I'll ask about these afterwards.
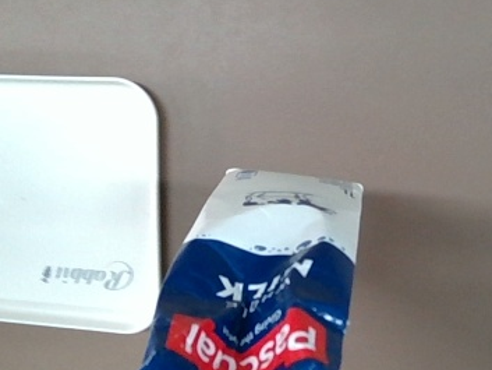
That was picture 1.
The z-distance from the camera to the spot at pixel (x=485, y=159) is 40.5 cm.
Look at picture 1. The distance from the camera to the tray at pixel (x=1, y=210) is 50.5 cm.
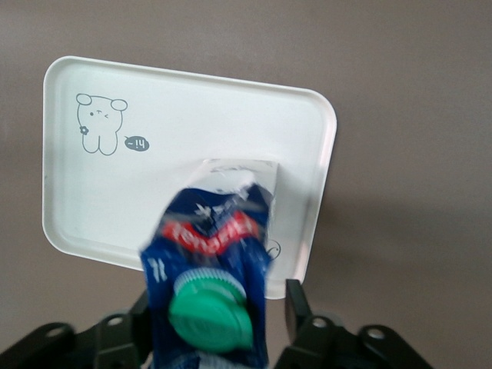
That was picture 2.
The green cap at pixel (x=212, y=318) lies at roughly 10.6 cm from the camera.
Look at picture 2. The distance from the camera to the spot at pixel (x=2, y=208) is 37.0 cm.
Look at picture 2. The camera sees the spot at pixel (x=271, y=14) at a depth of 28.6 cm.
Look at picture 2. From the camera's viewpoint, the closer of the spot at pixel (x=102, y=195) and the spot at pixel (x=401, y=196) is the spot at pixel (x=401, y=196).
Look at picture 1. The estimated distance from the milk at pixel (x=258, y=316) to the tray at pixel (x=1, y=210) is 43.4 cm.
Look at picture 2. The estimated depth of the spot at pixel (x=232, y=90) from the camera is 30.4 cm.
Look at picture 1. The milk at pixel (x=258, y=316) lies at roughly 13.5 cm from the camera.
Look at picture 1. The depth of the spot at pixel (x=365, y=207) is 43.0 cm.
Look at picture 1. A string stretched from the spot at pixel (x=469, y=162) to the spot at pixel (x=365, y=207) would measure 8.7 cm.
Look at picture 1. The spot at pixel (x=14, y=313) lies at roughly 52.0 cm from the camera.
